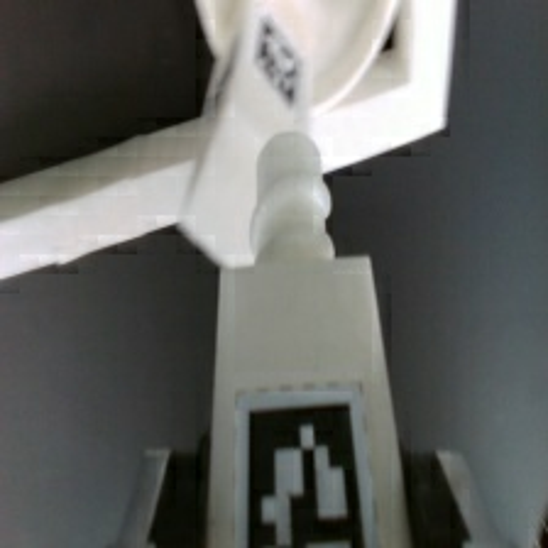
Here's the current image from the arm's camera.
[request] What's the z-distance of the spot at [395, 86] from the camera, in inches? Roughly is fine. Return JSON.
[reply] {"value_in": 8}
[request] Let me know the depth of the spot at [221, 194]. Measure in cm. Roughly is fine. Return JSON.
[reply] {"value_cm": 15}
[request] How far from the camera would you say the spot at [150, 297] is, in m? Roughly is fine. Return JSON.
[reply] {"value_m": 0.28}
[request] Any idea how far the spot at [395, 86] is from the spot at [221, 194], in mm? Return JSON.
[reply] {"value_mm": 110}
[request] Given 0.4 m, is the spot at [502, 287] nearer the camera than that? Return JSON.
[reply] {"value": true}
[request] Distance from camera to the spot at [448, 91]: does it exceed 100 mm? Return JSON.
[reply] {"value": true}
